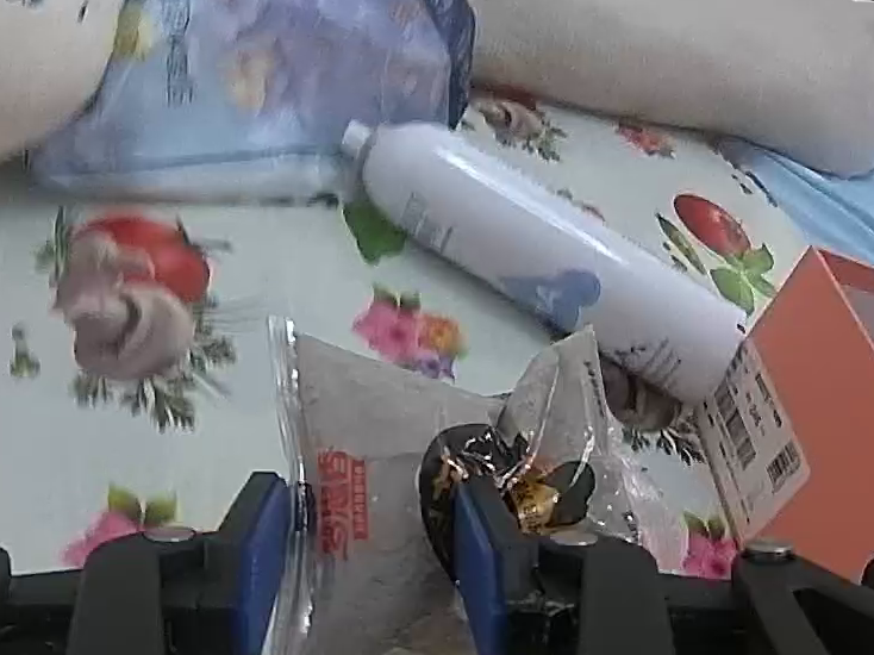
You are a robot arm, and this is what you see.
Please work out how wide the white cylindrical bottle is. Maybe 57 millimetres.
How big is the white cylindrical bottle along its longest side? I'd put the white cylindrical bottle at 234 millimetres.
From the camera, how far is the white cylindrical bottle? Maybe 451 millimetres.
